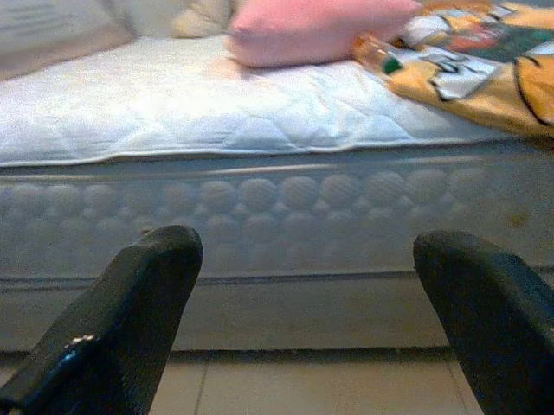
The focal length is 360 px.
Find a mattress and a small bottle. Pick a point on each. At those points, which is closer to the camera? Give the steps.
Mattress: pixel (308, 175), depth ~ 54.1 cm
Small bottle: pixel (374, 52), depth ~ 62.8 cm
Compare the depths: 54.1 < 62.8
Closer: mattress
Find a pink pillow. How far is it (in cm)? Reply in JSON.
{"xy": [273, 32], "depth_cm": 64.9}
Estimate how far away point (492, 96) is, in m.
0.487
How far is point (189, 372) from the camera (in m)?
0.776
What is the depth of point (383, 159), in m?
0.526
